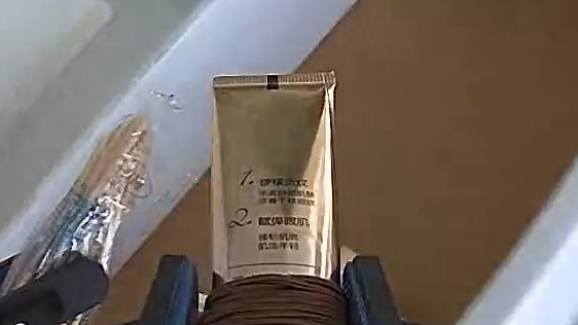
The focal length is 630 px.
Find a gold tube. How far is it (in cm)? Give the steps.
Position in the image: (273, 123)
Edge pixels: (211, 178), (332, 175)
Size in pixels = sqrt((332 - 211)^2 + (178 - 175)^2) = 121 px
Actual size ≈ 2.4 cm
Depth = focal length * actual size / size in pixels = 630 * 2.4 / 121 = 12.5 cm
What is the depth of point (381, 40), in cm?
45.8
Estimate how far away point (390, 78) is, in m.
0.429
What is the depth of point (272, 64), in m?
0.476
